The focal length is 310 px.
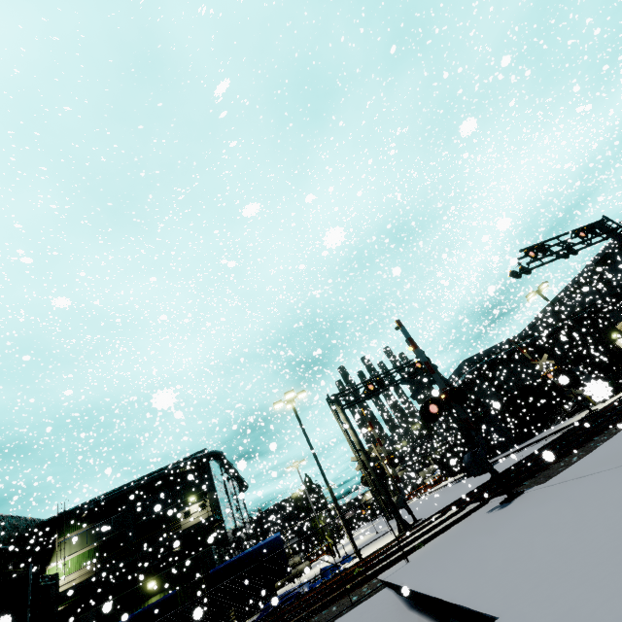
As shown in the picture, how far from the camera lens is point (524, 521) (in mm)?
7000

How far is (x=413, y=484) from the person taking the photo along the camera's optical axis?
7975 cm

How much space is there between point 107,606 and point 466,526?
9891 millimetres

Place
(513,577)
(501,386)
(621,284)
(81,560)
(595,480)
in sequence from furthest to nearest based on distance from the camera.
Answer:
(621,284) > (501,386) > (81,560) > (595,480) > (513,577)

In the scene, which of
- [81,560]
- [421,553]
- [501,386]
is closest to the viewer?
[421,553]

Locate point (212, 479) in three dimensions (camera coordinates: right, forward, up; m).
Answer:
(-10.63, 33.50, -18.16)

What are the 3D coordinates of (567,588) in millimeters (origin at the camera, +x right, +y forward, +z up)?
(2943, 3574, -3189)

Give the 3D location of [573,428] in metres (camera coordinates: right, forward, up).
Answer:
(16.81, 19.89, -7.49)

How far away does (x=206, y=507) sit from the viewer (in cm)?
3200

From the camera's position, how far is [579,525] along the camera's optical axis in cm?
510

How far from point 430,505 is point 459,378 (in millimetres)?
18777

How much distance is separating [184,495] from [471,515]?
3135 centimetres

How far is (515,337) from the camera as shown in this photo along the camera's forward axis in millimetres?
41812

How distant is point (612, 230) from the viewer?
1898 centimetres

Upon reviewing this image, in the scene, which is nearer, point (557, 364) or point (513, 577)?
point (513, 577)

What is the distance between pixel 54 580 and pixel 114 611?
74.9 feet

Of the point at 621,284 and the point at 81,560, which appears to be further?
the point at 621,284

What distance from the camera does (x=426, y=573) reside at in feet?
24.3

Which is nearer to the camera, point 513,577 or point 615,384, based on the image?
point 513,577

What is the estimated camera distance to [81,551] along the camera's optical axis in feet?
97.6

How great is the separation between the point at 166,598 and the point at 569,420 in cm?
3446

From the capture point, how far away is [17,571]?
26.4 meters

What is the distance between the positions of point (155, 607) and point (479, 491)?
17.4 m
